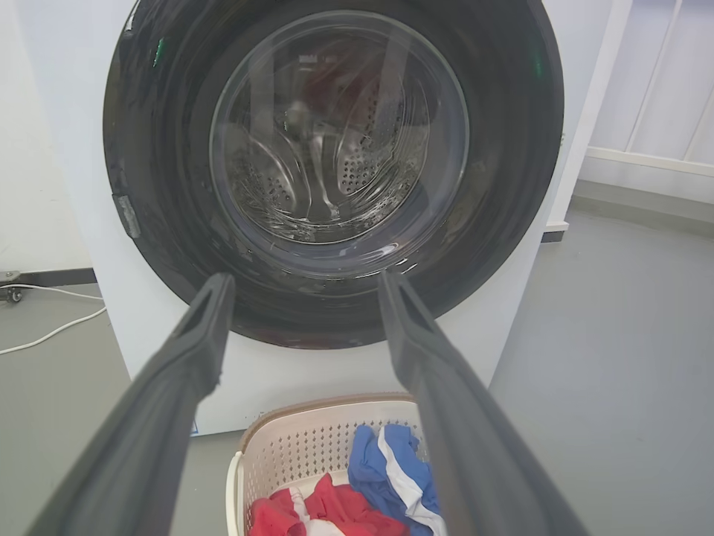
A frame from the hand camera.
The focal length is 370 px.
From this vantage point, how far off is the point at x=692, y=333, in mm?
Looks like 965 mm.
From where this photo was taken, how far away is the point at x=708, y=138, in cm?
It's roughly 149.9 cm from the lens.
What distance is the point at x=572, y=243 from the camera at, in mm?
About 1395 mm from the camera.
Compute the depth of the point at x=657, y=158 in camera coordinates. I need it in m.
The point at x=657, y=158 sits about 1.609 m away.
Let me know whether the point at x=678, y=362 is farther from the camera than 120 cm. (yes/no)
No.
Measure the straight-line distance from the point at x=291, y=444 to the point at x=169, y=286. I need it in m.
The distance is about 0.298 m.
